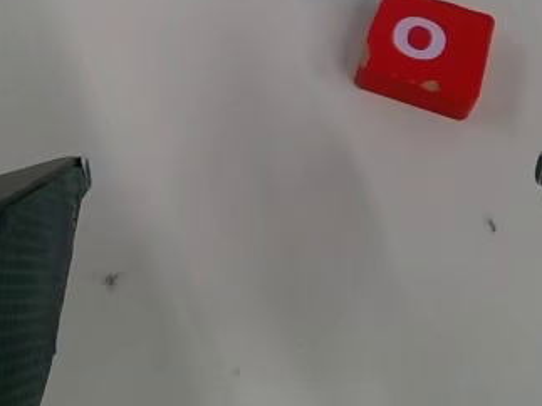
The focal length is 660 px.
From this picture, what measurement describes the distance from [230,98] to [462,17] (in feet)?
0.223

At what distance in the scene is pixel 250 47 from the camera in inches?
7.43

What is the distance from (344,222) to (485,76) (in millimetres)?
63

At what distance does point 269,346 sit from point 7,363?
0.083m

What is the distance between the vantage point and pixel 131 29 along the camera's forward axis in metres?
0.188

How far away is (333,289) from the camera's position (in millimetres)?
158

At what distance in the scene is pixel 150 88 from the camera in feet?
0.592

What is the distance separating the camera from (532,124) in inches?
7.05

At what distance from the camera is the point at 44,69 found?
180 mm

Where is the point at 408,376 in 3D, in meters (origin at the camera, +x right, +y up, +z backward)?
(0.030, -0.038, -0.149)

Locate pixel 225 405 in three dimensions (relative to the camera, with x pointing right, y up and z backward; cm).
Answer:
(-0.9, -4.2, -14.6)

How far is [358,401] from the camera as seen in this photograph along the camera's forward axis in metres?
0.147

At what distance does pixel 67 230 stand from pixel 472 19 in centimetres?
12.8

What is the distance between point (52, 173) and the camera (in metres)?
0.095

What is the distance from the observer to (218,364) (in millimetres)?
150

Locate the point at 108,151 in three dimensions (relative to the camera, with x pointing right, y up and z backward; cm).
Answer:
(-4.2, 1.3, -17.1)

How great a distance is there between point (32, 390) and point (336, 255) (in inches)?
3.57

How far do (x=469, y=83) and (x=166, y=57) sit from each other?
0.273 feet
